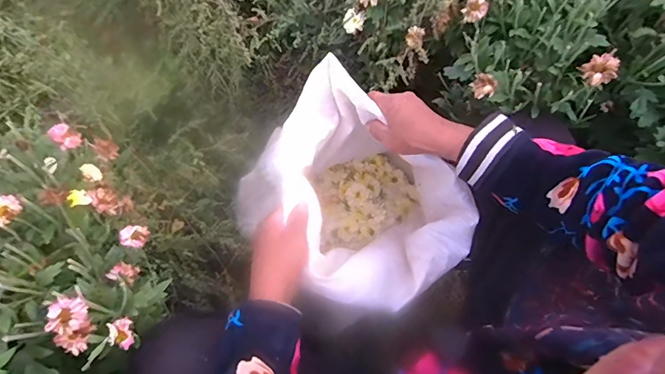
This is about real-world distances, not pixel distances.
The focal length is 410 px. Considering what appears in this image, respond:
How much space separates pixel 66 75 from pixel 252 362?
562 millimetres

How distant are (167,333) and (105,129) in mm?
412

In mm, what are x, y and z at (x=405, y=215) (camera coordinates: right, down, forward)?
(126, 49, 711)

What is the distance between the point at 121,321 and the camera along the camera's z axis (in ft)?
1.169

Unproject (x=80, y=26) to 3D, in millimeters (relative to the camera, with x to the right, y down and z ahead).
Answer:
(-536, -341, 868)

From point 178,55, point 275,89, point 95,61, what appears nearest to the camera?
point 95,61

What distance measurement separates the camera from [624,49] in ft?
1.754

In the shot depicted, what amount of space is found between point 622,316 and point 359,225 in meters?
0.408

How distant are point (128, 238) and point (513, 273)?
1.324 ft

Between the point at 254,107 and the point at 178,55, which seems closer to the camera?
the point at 178,55

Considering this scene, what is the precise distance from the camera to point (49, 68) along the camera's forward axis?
0.625 metres

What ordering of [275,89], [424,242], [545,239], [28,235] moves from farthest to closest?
[275,89], [424,242], [545,239], [28,235]

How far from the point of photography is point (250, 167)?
855 millimetres

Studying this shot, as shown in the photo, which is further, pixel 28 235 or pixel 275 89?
pixel 275 89

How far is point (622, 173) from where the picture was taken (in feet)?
1.148

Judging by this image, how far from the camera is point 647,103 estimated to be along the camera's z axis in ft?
1.423

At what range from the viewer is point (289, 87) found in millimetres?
823

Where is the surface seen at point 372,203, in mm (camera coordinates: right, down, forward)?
(67, 28, 690)

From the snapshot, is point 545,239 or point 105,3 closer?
point 545,239

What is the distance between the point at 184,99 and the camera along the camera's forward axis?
2.521 feet

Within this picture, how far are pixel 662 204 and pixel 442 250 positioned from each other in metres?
0.258

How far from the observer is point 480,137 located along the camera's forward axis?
1.437 ft

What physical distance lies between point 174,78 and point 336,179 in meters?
0.359
